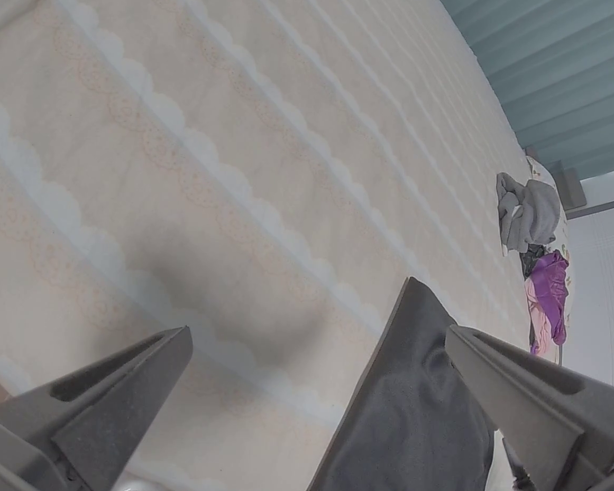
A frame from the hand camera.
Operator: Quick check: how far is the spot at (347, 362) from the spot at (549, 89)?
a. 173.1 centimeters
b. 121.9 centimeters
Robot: a
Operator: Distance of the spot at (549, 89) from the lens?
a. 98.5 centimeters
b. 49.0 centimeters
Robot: a
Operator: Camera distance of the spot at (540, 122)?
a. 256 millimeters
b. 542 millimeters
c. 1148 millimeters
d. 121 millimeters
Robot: c
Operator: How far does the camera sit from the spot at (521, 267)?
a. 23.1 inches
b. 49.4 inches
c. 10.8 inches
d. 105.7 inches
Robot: a
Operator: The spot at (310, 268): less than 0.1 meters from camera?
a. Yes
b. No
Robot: b
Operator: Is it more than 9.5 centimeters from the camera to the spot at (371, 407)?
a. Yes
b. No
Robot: a
